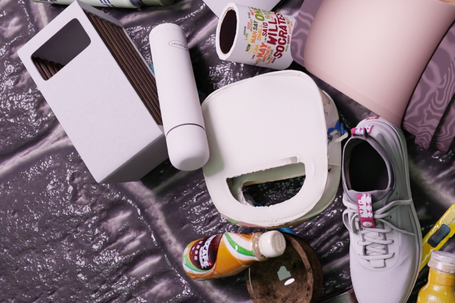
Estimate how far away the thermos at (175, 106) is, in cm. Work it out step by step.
Opposite edges: (164, 22), (193, 170)
Physical span across the line of sight ≈ 20.3 cm
Span in the image = √((193 − 164)² + (170 − 22)²) = 151 px
Focal length ≈ 520 px
Depth = focal length × physical span / span in the image = 520 × 20.3 / 151 = 69.9 cm
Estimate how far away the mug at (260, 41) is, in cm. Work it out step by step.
Opposite edges: (216, 29), (290, 43)
Physical span across the line of sight ≈ 10.4 cm
Span in the image = √((290 − 216)² + (43 − 29)²) = 75 px
Depth = focal length × physical span / span in the image = 520 × 10.4 / 75 = 72.1 cm
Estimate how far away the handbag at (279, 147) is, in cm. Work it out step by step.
Opposite edges: (274, 71), (273, 227)
Physical span across the line of sight ≈ 21.0 cm
Span in the image = √((274 − 273)² + (227 − 71)²) = 156 px
Depth = focal length × physical span / span in the image = 520 × 21.0 / 156 = 70.0 cm
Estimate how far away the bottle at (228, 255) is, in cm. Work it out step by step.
Opposite edges: (182, 263), (286, 243)
Physical span across the line of sight ≈ 14.3 cm
Span in the image = √((286 − 182)² + (263 − 243)²) = 106 px
Depth = focal length × physical span / span in the image = 520 × 14.3 / 106 = 70.2 cm
